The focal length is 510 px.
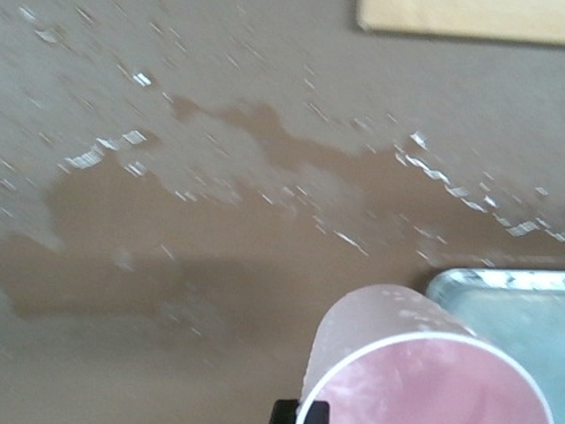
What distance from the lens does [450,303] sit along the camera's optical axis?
0.31 metres

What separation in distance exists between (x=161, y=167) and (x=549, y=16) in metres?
0.26

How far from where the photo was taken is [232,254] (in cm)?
34.1

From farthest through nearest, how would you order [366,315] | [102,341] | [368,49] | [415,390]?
[102,341], [368,49], [415,390], [366,315]

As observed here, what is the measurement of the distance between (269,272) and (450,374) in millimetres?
168

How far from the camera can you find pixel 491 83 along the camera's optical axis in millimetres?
326

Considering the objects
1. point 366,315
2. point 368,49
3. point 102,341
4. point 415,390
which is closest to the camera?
point 366,315

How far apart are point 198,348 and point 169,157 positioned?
0.13 metres

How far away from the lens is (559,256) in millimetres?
344

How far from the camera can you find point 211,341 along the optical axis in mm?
349

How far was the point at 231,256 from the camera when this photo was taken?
341 mm

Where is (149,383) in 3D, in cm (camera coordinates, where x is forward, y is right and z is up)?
(35.3, -9.1, -11.9)

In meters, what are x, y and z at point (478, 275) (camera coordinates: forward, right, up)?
(0.324, 0.129, -0.042)

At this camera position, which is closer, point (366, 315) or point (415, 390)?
point (366, 315)

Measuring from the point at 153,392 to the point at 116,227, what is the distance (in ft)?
0.38

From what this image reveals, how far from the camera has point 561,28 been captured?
31.5cm

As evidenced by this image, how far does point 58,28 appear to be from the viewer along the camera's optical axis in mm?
319

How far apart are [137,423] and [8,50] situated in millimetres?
250

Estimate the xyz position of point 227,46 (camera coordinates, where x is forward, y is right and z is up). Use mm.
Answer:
(322, -32, 98)

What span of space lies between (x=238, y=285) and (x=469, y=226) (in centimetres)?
16.2

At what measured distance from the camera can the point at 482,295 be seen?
309mm

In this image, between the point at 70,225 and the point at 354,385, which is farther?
the point at 70,225

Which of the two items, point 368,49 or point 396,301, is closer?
point 396,301
